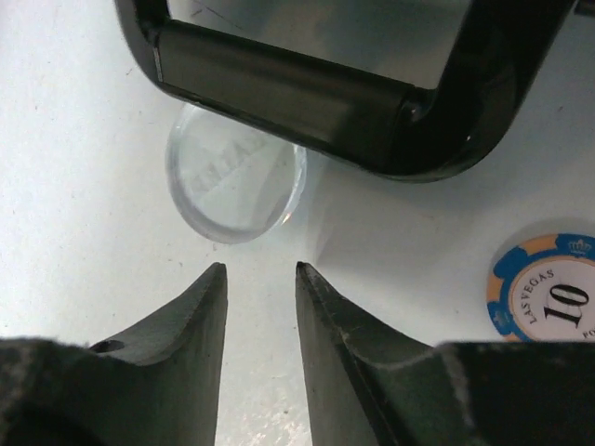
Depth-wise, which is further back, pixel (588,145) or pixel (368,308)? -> pixel (368,308)
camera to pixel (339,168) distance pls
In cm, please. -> roughly 14.6 cm
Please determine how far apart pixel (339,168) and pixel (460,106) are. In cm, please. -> roughly 5.5 cm
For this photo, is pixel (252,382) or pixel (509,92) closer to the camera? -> pixel (509,92)
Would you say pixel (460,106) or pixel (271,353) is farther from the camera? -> pixel (271,353)
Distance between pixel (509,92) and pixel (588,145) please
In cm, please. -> roughly 3.9 cm
